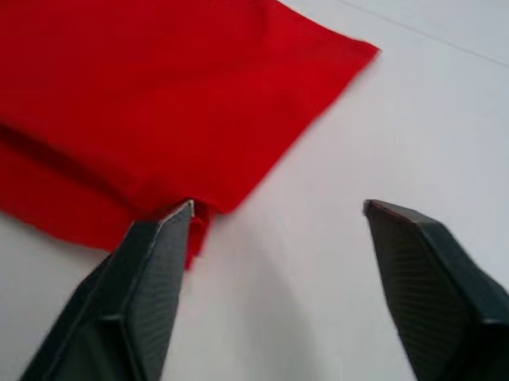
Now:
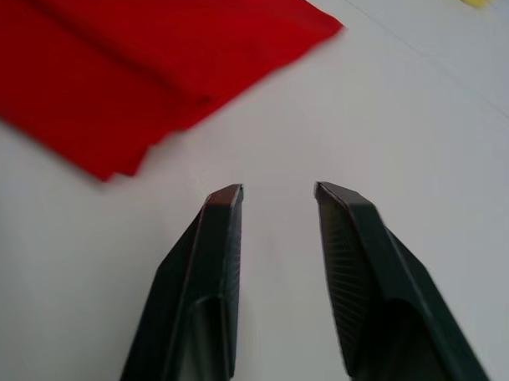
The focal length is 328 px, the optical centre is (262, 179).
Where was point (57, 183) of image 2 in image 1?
hidden
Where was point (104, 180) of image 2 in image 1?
hidden
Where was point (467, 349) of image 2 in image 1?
on the gripper
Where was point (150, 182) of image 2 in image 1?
hidden
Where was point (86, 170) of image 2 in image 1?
hidden
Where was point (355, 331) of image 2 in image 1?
on the gripper
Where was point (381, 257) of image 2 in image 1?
on the gripper
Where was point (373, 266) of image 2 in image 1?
on the gripper
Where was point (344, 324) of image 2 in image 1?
on the gripper
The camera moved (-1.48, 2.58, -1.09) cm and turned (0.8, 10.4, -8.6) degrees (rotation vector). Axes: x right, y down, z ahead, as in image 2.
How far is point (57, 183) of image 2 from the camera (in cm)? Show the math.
Same point in image 1: hidden, so can't triangulate
Estimated depth ≈ 12.7 cm
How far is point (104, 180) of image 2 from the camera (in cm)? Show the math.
Same point in image 1: hidden, so can't triangulate
Estimated depth ≈ 13.3 cm
